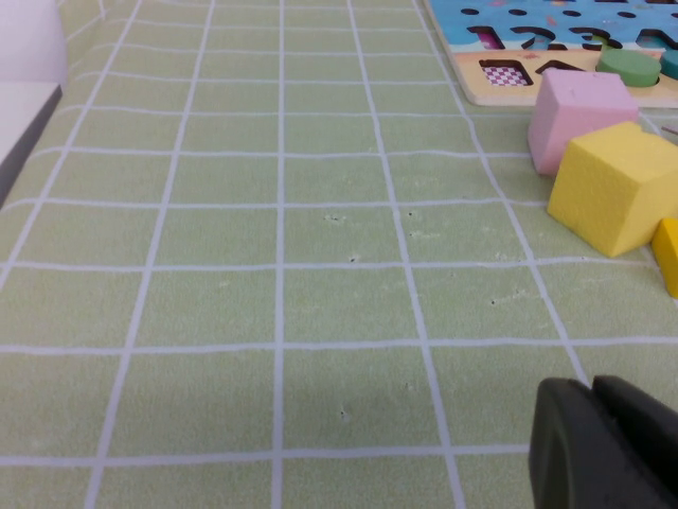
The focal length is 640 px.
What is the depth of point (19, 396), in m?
0.195
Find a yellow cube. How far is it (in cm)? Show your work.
Pixel: (616, 188)
Edges: (589, 243), (646, 134)
Span in the image = √((646 - 589)² + (243 - 134)²) = 123 px
Real span ≈ 5.0 cm
Distance from the camera = focal length × real span / span in the image = 640 × 5.0 / 123 = 26.0 cm
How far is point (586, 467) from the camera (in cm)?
8.3
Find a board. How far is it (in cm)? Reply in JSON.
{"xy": [500, 42], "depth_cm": 42.3}
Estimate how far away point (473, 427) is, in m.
0.194
